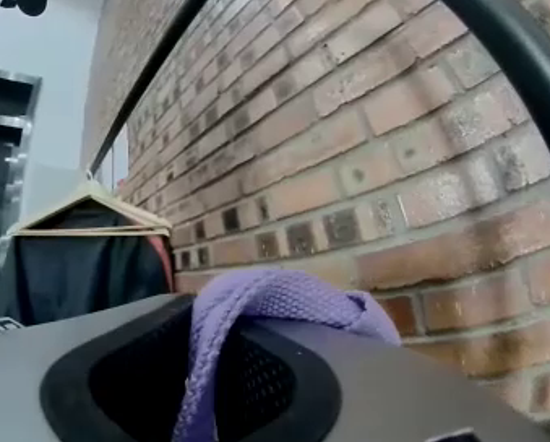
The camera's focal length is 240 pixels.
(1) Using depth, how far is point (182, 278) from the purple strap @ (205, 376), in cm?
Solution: 57.8
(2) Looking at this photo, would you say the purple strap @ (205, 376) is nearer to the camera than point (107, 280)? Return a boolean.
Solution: true
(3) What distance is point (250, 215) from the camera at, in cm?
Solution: 46.9
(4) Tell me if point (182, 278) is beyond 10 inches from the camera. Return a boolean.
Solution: true
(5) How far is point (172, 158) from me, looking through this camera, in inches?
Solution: 25.8
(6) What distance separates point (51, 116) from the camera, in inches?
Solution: 65.6
